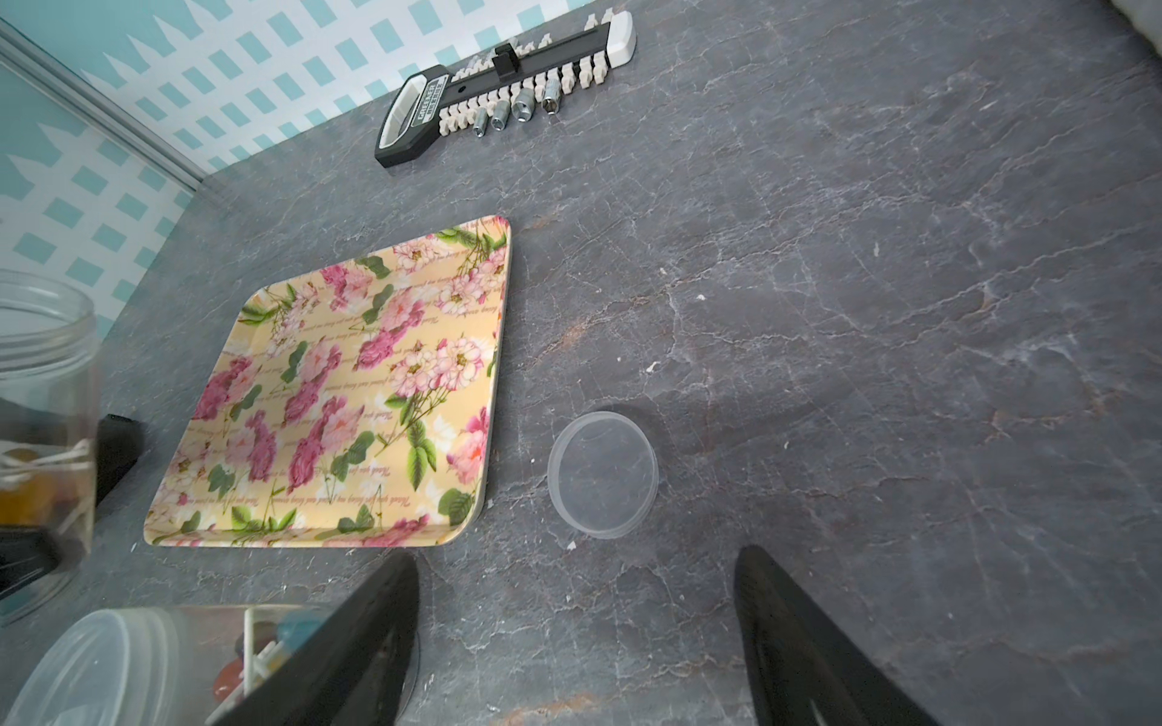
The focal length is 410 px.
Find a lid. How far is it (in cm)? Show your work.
Location: (603, 462)
Opposite edges: (553, 447), (653, 499)
Size in pixels = √((653 - 553)² + (499 - 447)²) = 113 px
Real size ≈ 5.6 cm
Distance = focal length × real size / size in pixels = 410 × 5.6 / 113 = 20.3 cm
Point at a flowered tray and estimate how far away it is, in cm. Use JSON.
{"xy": [333, 449], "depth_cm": 28.0}
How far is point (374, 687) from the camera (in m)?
0.08
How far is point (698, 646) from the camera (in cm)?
16.4
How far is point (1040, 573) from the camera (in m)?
0.14
